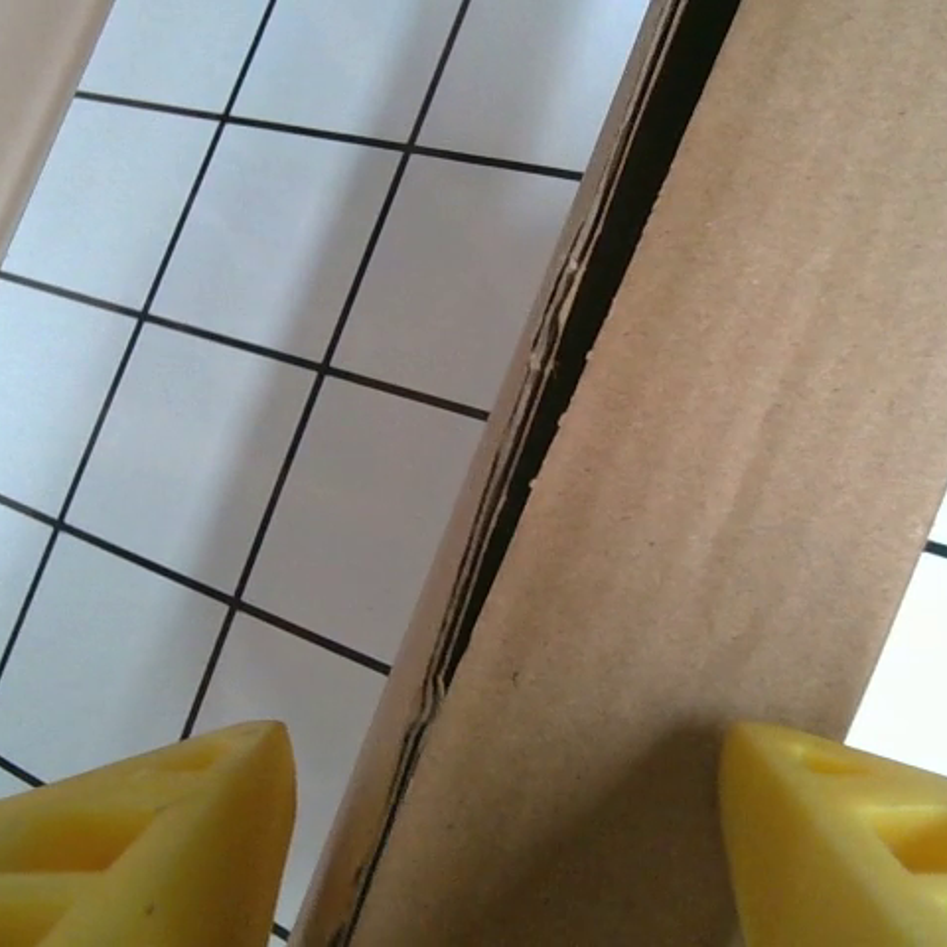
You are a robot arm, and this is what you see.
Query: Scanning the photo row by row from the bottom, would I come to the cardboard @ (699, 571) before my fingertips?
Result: no
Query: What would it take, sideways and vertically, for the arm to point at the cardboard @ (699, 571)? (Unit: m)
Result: right 0.024 metres, up 0.019 metres
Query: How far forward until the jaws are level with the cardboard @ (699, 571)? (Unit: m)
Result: 0.013 metres
